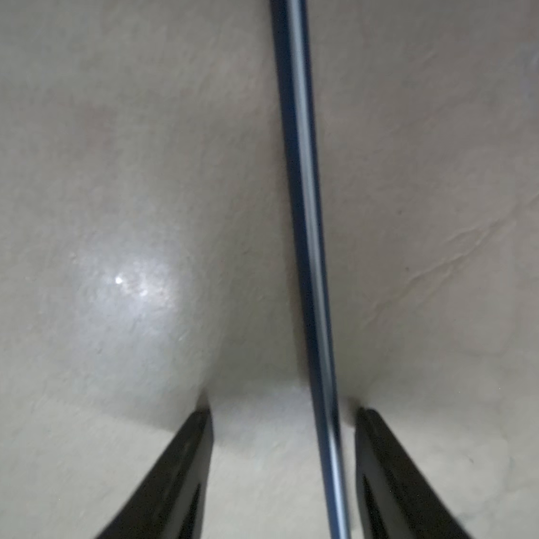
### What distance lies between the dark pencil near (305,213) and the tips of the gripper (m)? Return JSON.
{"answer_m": 0.063}

